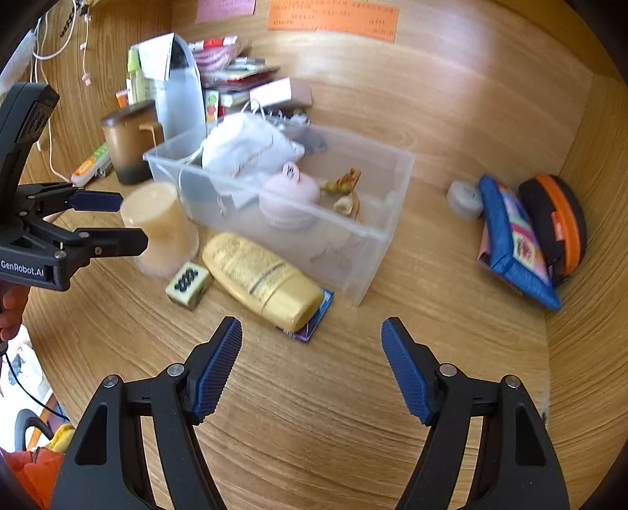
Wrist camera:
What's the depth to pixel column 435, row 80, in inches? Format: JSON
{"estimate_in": 9.3}

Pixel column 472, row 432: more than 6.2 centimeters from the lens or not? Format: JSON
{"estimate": true}

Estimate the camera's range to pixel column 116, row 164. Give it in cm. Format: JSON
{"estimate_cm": 25.0}

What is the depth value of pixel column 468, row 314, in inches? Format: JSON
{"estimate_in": 7.8}

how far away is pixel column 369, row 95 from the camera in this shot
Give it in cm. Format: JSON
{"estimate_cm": 29.7}

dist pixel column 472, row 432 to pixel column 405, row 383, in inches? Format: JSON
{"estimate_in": 5.3}

